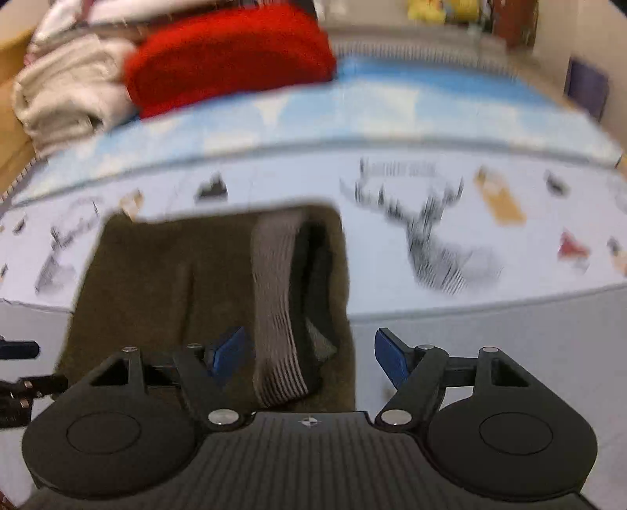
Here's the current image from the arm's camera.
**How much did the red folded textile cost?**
I can't tell its price from the photo.

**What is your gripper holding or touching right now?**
Nothing that I can see.

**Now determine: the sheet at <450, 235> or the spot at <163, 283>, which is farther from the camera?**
The sheet is farther.

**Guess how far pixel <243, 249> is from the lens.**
It's roughly 0.237 m from the lens.

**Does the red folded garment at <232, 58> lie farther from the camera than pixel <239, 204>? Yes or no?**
Yes

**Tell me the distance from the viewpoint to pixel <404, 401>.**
Roughly 0.063 m.

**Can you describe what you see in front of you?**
A folded dark olive-brown fabric item with a striped piece on it lies on a pale surface in front of my black gripper, with a white deer-print cloth, a blue patterned cloth and folded red and cream textiles behind it.

